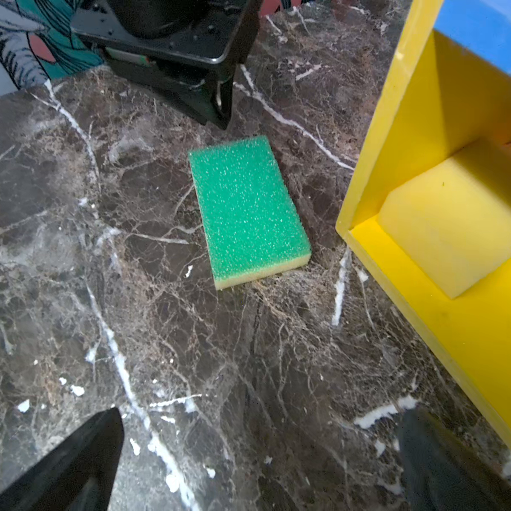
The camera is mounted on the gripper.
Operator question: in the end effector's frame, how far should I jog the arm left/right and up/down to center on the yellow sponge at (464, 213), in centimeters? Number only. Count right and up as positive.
13.1, 3.4
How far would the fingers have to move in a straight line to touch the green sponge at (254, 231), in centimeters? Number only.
13.2
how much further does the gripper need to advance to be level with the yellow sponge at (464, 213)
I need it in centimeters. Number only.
10.9
